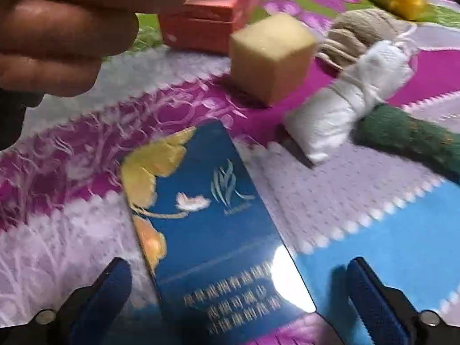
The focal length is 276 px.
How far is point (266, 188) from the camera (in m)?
0.162
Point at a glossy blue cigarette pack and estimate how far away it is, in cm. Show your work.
Position in the image: (212, 235)
Endpoints: (147, 268), (267, 211)
Apparent size = sqrt((267 - 147)^2 + (268 - 211)^2) = 133 px
True size: about 7.2 cm
Depth = focal length * true size / apparent size = 276 * 7.2 / 133 = 14.9 cm
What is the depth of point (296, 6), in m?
0.261
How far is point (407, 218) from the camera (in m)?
0.152
